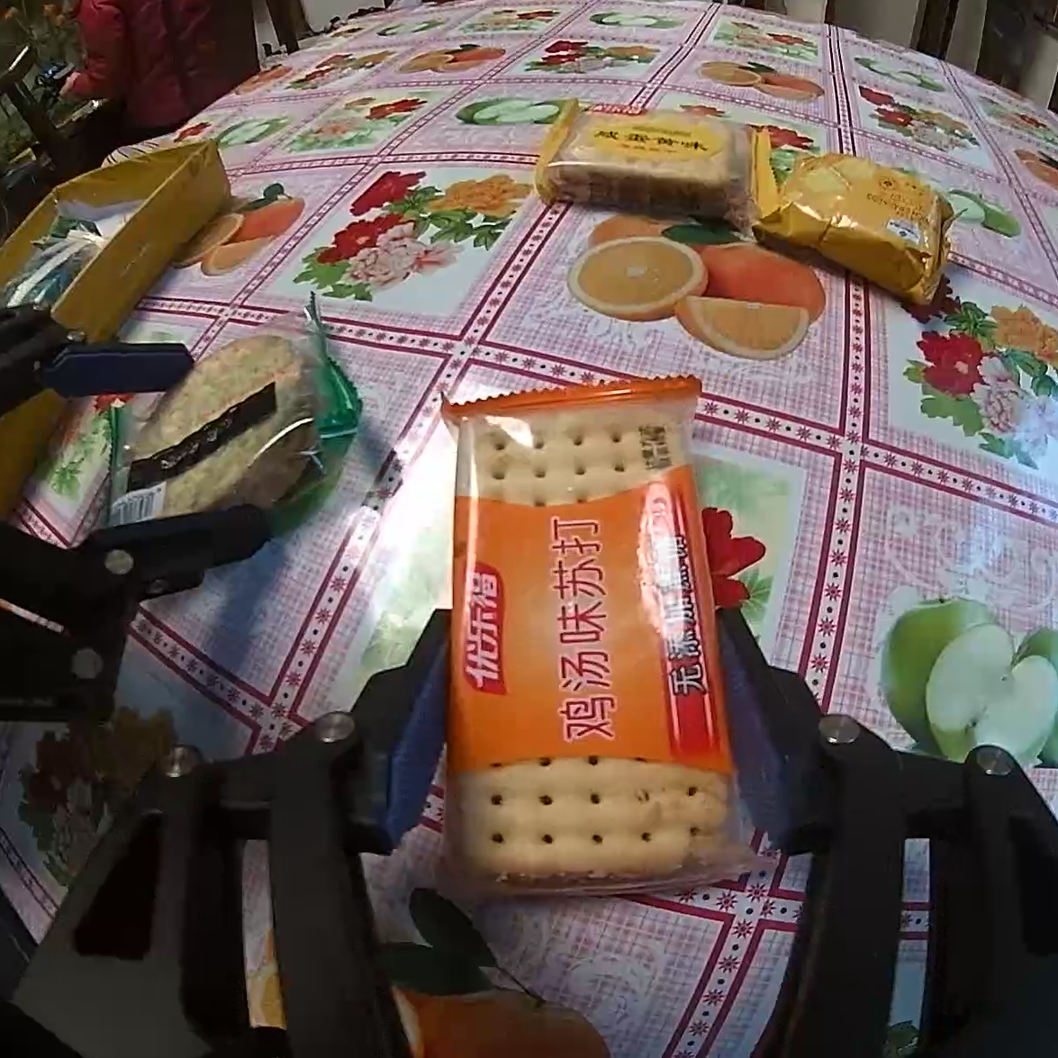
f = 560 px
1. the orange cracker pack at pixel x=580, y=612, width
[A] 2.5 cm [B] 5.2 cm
B
